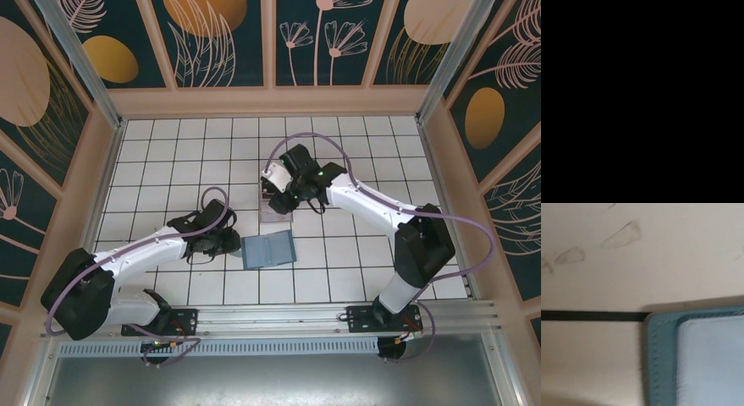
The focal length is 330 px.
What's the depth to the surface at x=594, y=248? 119 mm.
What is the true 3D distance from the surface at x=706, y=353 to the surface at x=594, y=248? 64 mm.
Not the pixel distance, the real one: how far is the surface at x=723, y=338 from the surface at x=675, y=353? 24 mm.
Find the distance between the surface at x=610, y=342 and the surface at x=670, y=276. 35 mm.
